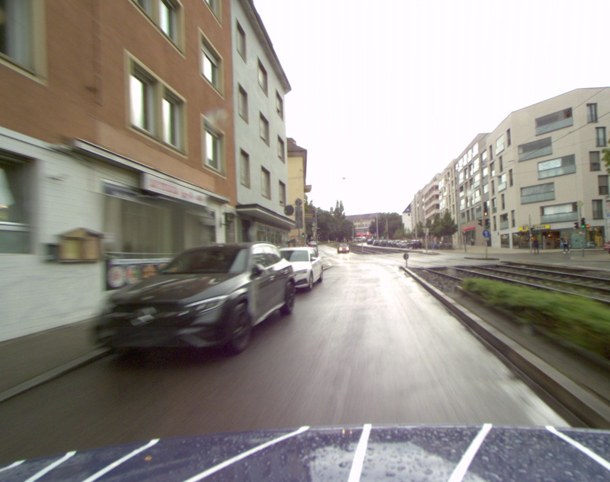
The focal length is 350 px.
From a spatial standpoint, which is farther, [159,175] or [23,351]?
[159,175]

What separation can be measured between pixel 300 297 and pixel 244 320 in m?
5.66

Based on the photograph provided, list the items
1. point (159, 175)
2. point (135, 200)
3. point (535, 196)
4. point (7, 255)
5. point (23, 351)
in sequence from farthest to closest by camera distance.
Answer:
point (535, 196) → point (159, 175) → point (135, 200) → point (7, 255) → point (23, 351)

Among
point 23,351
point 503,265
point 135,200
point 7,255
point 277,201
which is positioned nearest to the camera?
point 23,351

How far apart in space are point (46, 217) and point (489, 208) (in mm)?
60059

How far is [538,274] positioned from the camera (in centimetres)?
1471

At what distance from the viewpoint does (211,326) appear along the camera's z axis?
4.88 metres

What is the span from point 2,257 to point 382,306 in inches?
291

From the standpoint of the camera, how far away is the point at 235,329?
530 cm

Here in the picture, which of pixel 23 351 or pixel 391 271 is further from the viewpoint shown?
pixel 391 271

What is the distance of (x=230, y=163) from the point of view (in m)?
16.1

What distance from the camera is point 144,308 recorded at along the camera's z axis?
489cm

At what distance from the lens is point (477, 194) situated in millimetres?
62303

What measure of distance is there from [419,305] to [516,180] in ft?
146

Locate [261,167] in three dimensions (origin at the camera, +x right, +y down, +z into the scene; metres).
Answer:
(-2.16, -4.00, 20.37)

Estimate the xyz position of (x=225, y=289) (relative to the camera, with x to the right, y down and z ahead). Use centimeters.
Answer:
(-111, 73, 557)

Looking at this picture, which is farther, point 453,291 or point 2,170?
point 453,291

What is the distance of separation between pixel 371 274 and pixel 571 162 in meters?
38.7

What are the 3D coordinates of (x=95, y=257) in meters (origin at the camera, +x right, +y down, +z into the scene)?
(-4.29, 0.35, 8.45)

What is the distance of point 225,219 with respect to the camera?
16163mm

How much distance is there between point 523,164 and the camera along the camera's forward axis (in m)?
42.9

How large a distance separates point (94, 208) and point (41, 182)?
1239 mm

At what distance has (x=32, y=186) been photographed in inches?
287
